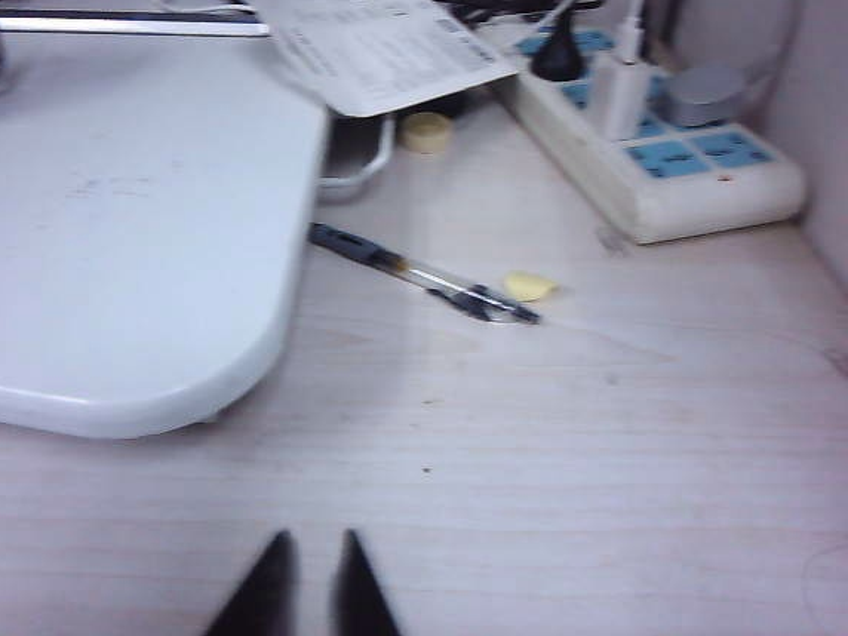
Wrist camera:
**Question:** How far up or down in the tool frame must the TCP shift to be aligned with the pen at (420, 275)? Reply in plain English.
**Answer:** The TCP, moving up or down in the gripper's own frame to center on the pen at (420, 275), needs to go 9.1 centimetres down.

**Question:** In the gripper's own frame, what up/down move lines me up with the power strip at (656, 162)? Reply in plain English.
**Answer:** The up/down move of the end effector in its own frame that lines it up with the power strip at (656, 162) is 5.2 centimetres down.

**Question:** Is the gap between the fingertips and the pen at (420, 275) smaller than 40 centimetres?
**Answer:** Yes

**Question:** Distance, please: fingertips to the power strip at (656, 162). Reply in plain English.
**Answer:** Measured from the fingertips, the power strip at (656, 162) is 31.9 centimetres away.

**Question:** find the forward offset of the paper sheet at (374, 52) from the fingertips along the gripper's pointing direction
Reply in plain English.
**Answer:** The fingertips would draw even with the paper sheet at (374, 52) after a forward move of 35.6 centimetres.

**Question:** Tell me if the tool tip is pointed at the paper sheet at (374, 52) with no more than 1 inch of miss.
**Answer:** Yes

